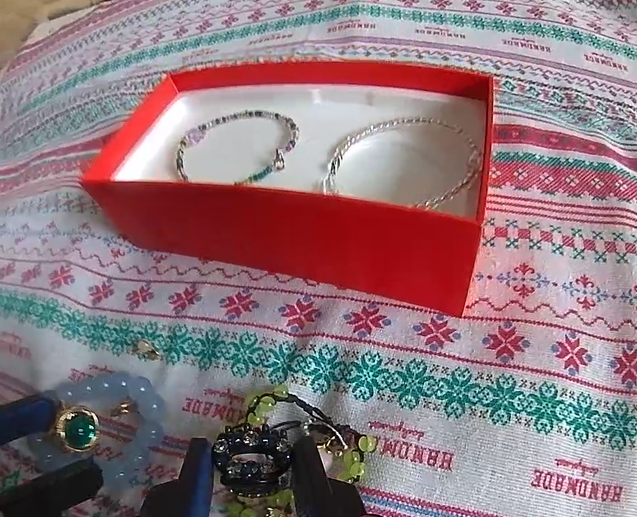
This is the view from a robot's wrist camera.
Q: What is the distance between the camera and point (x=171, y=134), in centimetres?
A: 21.1 centimetres
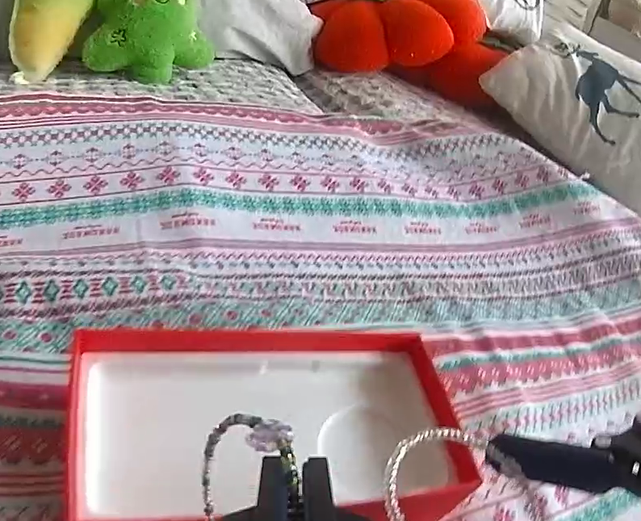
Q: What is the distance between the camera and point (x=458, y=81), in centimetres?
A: 81.8 centimetres
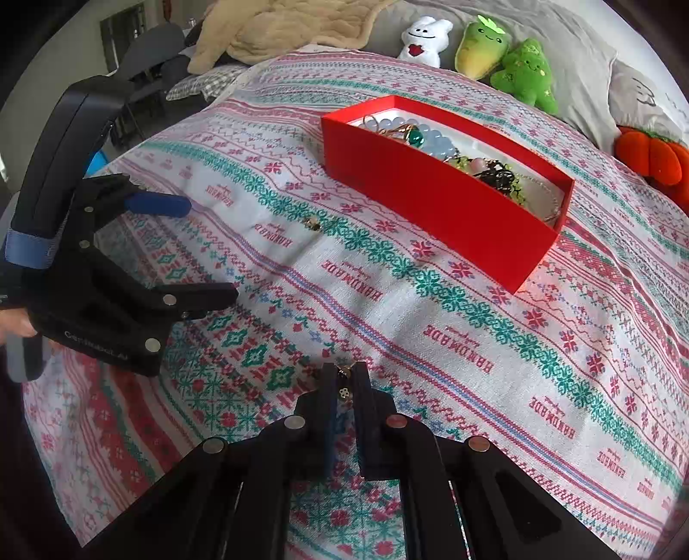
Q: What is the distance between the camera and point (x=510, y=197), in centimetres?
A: 13.6 centimetres
